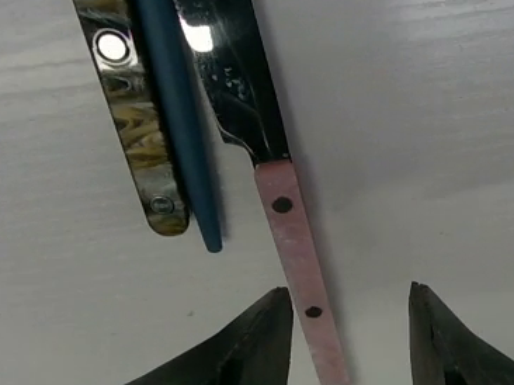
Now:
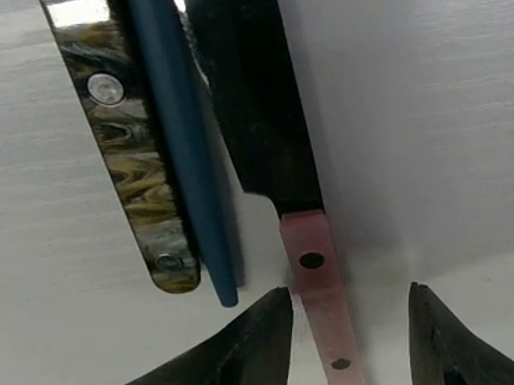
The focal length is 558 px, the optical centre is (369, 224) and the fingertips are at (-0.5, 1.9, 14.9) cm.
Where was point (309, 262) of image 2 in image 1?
[279, 207]
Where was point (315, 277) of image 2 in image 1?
[285, 221]
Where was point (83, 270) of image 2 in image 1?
[90, 217]
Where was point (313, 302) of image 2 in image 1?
[285, 246]
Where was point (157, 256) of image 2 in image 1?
[152, 198]
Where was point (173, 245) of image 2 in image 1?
[165, 188]
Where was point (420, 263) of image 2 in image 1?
[381, 206]
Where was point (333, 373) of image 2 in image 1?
[307, 321]
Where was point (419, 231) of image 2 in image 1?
[377, 176]
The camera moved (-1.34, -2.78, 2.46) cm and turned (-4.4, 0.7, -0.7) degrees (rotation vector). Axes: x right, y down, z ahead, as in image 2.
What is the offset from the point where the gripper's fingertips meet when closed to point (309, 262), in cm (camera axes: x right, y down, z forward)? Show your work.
Same point in image 1: (279, 207)
Lens distortion: small
Corrected for the turn = (279, 207) rotated by (4.4, -0.7, 0.7) degrees = (272, 163)
Disparity in y = 163 - 262 = -99 px
Pixels from centre = 163 - 224 = -61 px
Depth = (focal length * move down - pixels from centre * move ahead) / disparity = (558 * (-2.78) - (-61) * 2.46) / (-99) = (-1551.24 - (-150.06)) / (-99) = -1401.18 / (-99) = 14.2 cm
Right of the camera = (x - centre x) * depth / focal length = (309 - 369) * 14.2 / 558 = -1.5 cm
Down from the camera = (y - centre y) * depth / focal length = (262 - 224) * 14.2 / 558 = 1.0 cm
From the fingertips = (right, down, depth) - fingertips = (-1.5, 1.0, 14.2) - (-0.5, 1.9, 14.9) = (-1.0, -0.9, -0.7) cm
Would the fingertips close on that exact spot? maybe
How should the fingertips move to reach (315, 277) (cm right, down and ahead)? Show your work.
Same point in image 1: (285, 221)
Lens distortion: small
Corrected for the turn = (285, 221) rotated by (4.4, -0.7, 0.7) degrees = (278, 177)
Disparity in y = 177 - 277 = -100 px
Pixels from centre = 177 - 224 = -47 px
Depth = (focal length * move down - pixels from centre * move ahead) / disparity = (558 * (-2.78) - (-47) * 2.46) / (-100) = (-1551.24 - (-115.62)) / (-100) = -1435.62 / (-100) = 14.4 cm
Right of the camera = (x - centre x) * depth / focal length = (315 - 369) * 14.4 / 558 = -1.4 cm
Down from the camera = (y - centre y) * depth / focal length = (277 - 224) * 14.4 / 558 = 1.4 cm
From the fingertips = (right, down, depth) - fingertips = (-1.4, 1.4, 14.4) - (-0.5, 1.9, 14.9) = (-0.9, -0.5, -0.5) cm
Would the fingertips close on that exact spot? yes
